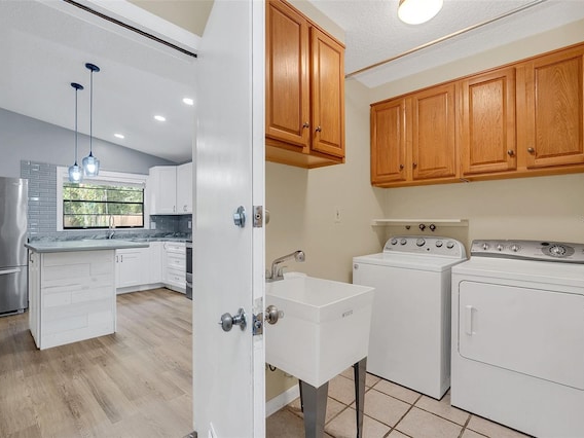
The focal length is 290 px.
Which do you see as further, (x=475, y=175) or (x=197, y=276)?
(x=475, y=175)

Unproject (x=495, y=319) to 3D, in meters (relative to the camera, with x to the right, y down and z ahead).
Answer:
(1.23, 0.61, 1.80)

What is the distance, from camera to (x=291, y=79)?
1567 mm

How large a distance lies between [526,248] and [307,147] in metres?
1.77

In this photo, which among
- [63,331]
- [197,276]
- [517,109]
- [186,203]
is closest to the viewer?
[197,276]

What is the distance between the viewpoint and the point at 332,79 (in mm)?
1859

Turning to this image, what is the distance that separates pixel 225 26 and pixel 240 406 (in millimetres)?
1290

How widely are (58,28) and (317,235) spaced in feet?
7.68

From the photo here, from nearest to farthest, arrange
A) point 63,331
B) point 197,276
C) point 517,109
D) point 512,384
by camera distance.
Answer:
point 197,276
point 512,384
point 517,109
point 63,331

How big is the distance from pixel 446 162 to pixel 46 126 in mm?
5715

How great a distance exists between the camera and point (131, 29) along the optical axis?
4.24 ft

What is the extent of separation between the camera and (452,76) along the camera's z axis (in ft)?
8.20

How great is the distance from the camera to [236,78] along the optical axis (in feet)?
3.09

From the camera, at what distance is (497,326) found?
1793mm

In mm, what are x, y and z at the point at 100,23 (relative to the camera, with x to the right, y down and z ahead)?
(-818, -834, 1228)

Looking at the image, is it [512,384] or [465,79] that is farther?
[465,79]

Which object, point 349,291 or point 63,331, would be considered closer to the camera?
point 349,291

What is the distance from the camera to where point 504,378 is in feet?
5.83

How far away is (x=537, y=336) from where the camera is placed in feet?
5.50

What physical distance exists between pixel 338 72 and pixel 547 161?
1495 millimetres

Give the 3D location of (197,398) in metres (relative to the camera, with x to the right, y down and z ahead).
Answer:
(-0.47, 0.88, 1.43)

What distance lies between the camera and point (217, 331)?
1.14 metres

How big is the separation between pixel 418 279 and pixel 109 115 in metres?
4.50
